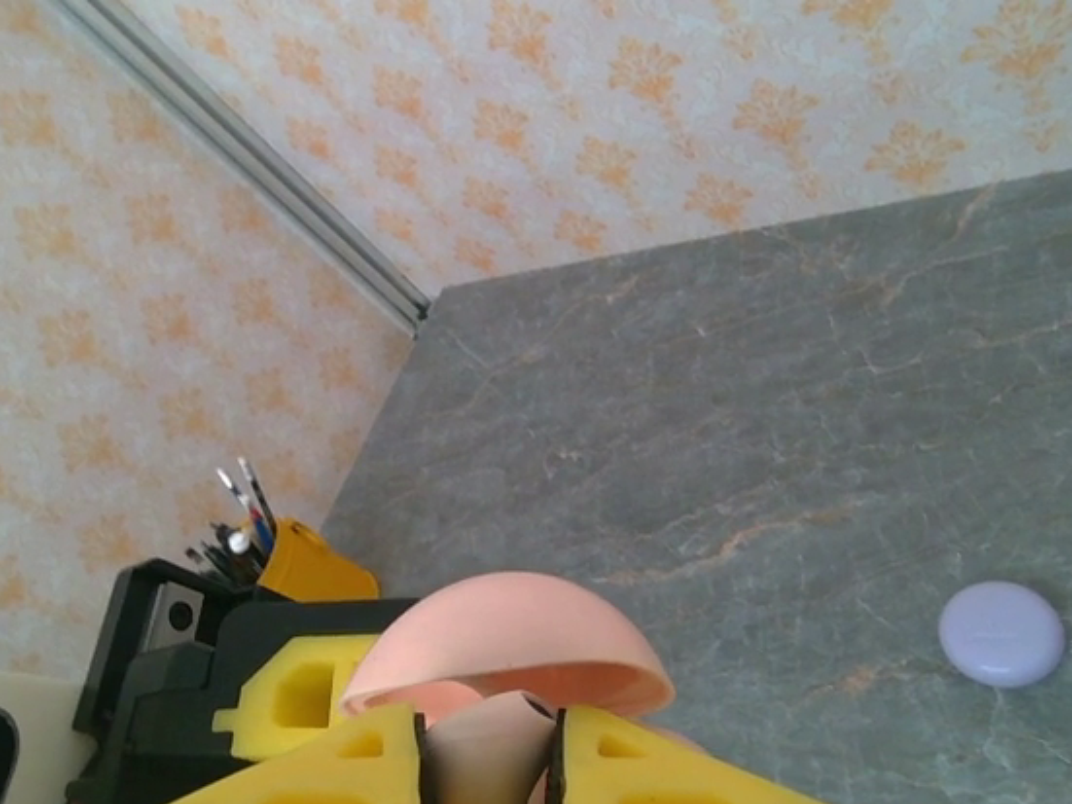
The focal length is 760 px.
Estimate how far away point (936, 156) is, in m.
0.497
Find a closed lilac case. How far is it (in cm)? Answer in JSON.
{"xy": [1002, 635], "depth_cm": 34.4}
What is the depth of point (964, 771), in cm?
34.4
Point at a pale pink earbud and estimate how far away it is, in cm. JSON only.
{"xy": [491, 769], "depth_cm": 8.5}
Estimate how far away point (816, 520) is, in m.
0.452
